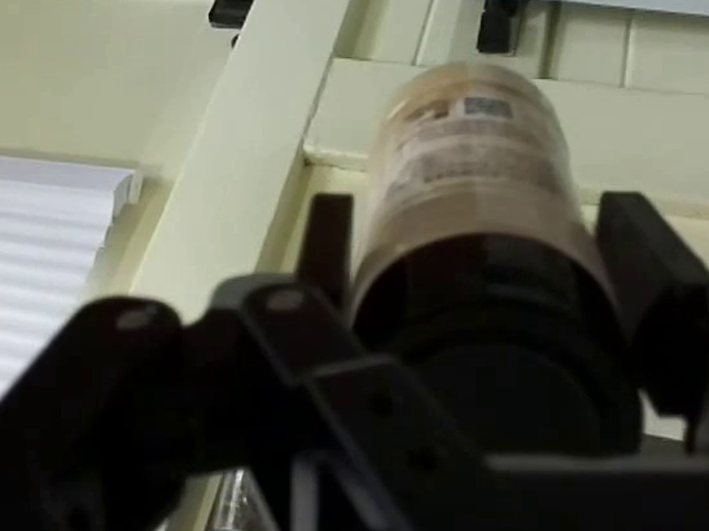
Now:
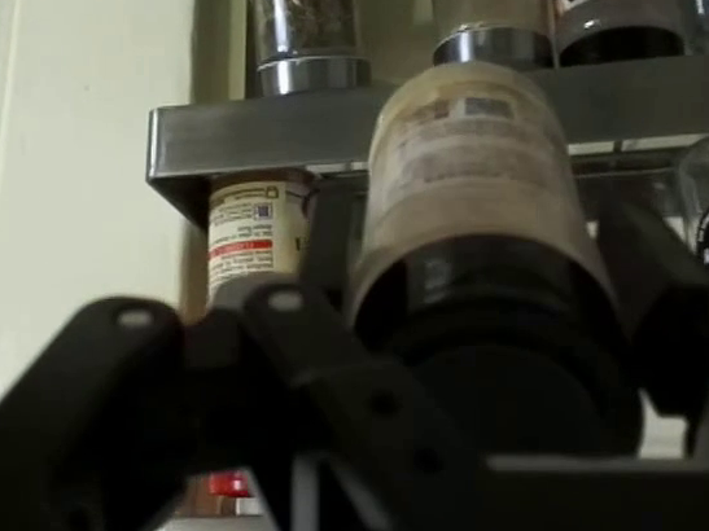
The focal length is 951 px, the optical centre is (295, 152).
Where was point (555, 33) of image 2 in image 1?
out of view
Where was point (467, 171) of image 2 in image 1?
moved
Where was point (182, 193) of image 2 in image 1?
out of view
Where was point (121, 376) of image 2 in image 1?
on the gripper
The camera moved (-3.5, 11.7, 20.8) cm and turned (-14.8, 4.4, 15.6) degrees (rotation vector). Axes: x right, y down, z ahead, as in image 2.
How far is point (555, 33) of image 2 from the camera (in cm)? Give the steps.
In image 1: out of view, so can't triangulate
Estimated depth ≈ 34.9 cm
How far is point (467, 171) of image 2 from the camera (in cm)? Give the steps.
In image 1: it moved, so can't triangulate
Estimated depth ≈ 15.7 cm
